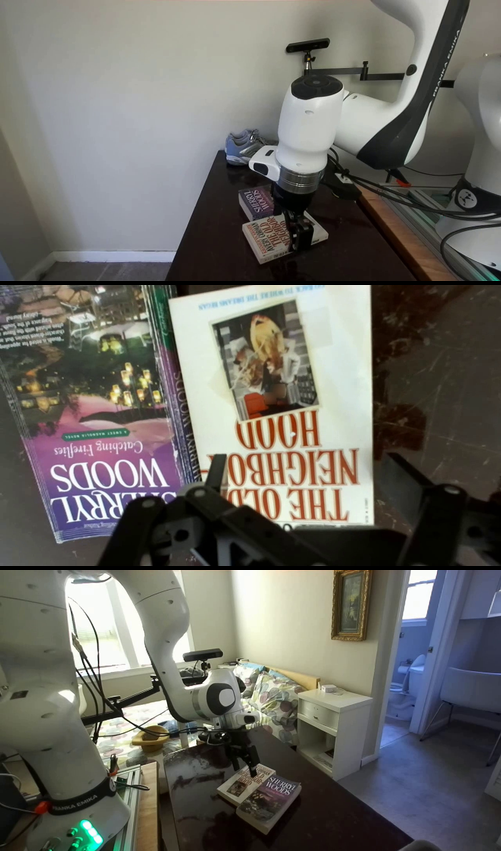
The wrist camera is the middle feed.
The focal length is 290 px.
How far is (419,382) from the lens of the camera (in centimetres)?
16.3

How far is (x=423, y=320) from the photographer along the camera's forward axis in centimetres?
15.3

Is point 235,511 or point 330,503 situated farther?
point 330,503

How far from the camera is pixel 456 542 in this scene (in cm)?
8.2

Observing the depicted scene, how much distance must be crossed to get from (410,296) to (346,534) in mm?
130

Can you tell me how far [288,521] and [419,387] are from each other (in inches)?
4.79

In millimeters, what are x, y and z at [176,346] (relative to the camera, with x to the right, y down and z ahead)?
(-48, -51, 181)

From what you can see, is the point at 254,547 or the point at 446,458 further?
the point at 446,458

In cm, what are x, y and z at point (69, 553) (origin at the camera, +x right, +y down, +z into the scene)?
(-17.4, 12.1, 27.3)

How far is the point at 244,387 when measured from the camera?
0.600 feet

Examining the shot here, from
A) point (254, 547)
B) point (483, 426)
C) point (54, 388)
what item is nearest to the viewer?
point (254, 547)

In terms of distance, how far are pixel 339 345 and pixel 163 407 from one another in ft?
0.372

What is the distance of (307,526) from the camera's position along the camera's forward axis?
20.4 centimetres

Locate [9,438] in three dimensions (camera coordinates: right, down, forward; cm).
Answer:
(-20.9, 0.9, 24.7)

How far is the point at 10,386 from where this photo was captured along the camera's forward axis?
187mm

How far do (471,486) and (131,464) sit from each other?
0.215 meters

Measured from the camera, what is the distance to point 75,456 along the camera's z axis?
0.198m

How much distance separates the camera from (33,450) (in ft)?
0.652

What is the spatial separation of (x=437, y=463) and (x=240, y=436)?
0.122 metres

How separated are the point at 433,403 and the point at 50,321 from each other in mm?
230

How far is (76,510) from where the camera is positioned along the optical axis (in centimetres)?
21.0

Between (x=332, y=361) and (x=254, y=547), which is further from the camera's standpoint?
(x=332, y=361)

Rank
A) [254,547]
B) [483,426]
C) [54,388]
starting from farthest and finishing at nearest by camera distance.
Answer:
[54,388] → [483,426] → [254,547]
